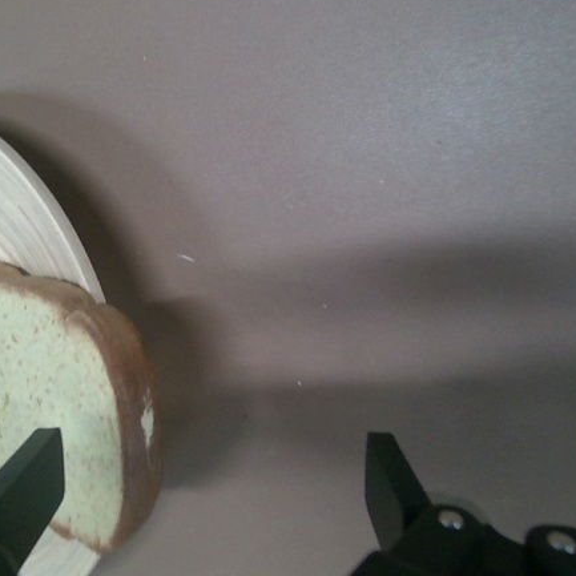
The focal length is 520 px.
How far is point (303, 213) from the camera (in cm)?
22.5
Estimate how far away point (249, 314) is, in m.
0.241
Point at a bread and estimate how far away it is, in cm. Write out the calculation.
Location: (56, 357)
Edge pixels: (48, 278), (80, 541)
Apparent size = sqrt((80 - 48)**2 + (541 - 278)**2) = 265 px
True size ~ 11.4 cm
Depth = focal length * true size / apparent size = 520 * 11.4 / 265 = 22.4 cm
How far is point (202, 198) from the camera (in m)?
0.243
